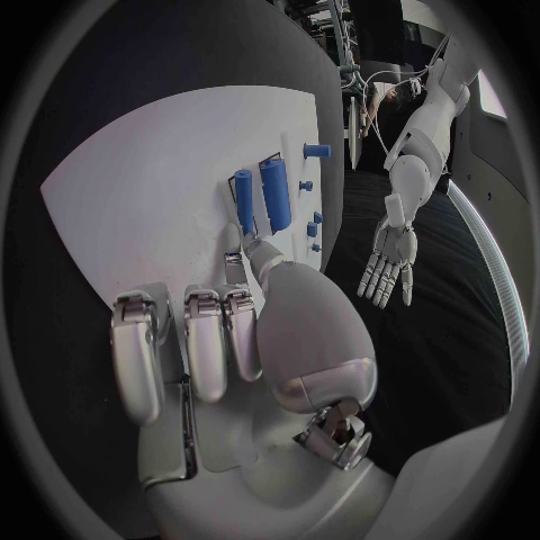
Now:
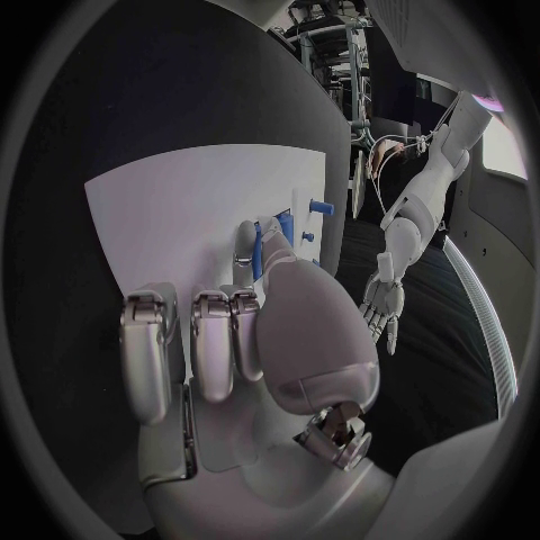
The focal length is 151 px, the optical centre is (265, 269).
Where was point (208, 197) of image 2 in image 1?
[177, 154]
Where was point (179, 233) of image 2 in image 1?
[147, 203]
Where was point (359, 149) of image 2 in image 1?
[350, 95]
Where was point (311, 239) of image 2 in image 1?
[309, 187]
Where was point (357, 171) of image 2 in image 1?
[351, 119]
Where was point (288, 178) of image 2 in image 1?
[274, 121]
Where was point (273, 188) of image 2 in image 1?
[258, 133]
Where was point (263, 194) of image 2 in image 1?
[246, 140]
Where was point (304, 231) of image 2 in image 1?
[300, 180]
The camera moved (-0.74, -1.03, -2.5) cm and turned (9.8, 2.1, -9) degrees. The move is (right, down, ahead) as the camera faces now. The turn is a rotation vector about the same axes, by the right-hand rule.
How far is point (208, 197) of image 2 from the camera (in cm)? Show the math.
Same point in image 1: (177, 154)
Lens distortion: too large to triangulate
Estimated depth ≈ 11.7 cm
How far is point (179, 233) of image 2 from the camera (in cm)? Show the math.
Same point in image 1: (147, 203)
Lens distortion: too large to triangulate
Estimated depth ≈ 10.5 cm
